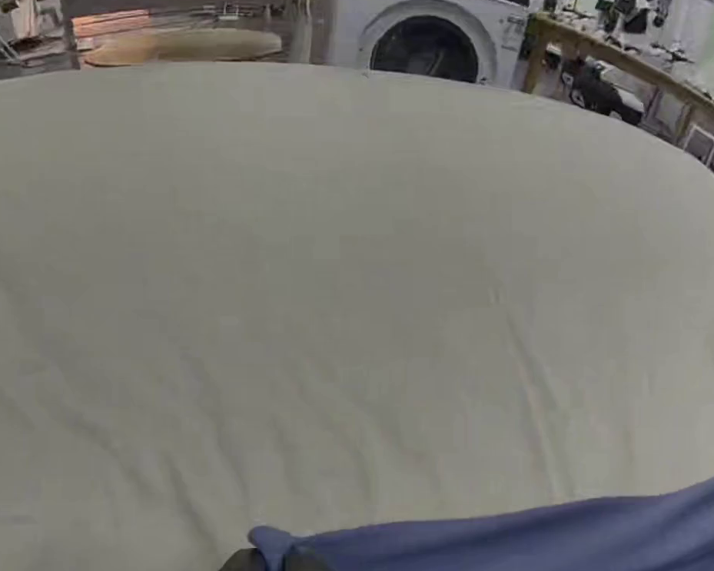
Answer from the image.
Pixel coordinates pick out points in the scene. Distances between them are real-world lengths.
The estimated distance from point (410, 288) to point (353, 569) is 19.0 centimetres.
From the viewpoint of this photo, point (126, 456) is 16.4 centimetres away.
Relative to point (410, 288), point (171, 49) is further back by 101.2 centimetres.
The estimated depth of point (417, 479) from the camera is 19.1 centimetres.
